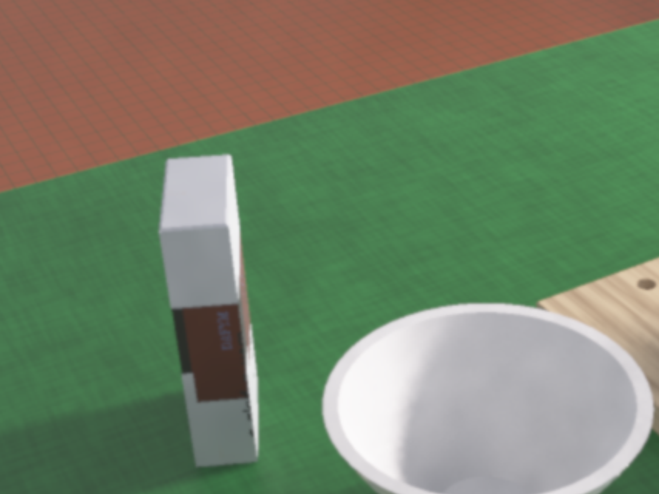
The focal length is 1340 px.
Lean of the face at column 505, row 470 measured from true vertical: 35°
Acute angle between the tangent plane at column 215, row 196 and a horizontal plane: 0°
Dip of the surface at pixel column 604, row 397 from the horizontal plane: 60°
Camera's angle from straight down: 58°
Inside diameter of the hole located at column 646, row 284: 0.7 centimetres
